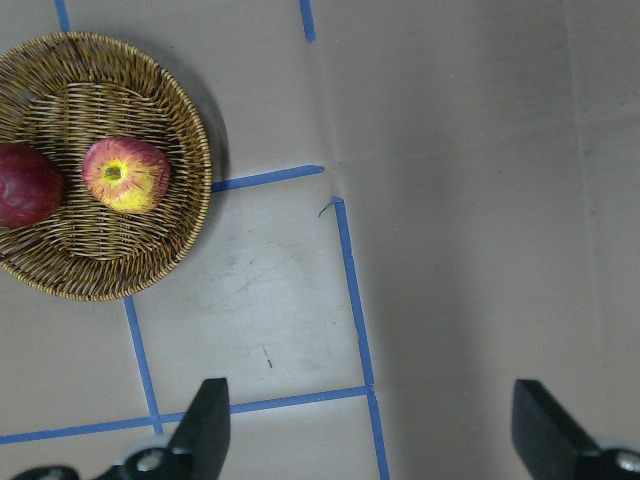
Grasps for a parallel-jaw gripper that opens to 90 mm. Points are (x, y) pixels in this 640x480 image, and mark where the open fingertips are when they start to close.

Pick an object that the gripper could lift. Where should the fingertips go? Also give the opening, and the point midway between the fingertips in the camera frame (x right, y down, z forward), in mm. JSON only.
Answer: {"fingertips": [[128, 127], [134, 223]], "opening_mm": 87, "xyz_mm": [-179, -58, 424]}

